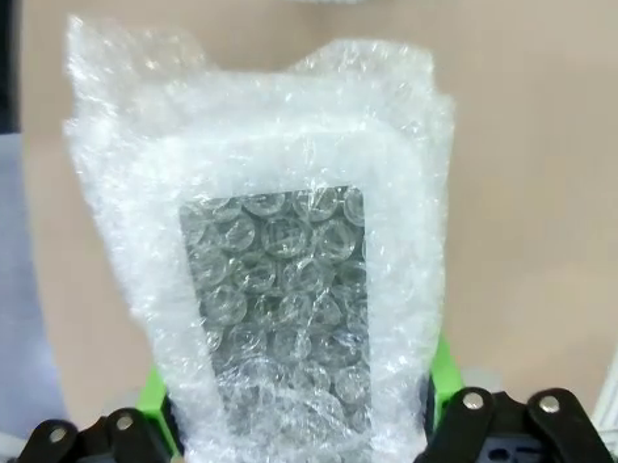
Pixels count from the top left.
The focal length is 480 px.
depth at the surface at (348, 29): 0.342 meters.
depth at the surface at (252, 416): 0.113 meters.
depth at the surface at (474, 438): 0.087 meters.
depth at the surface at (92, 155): 0.094 meters.
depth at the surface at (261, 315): 0.104 meters.
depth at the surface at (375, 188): 0.095 meters.
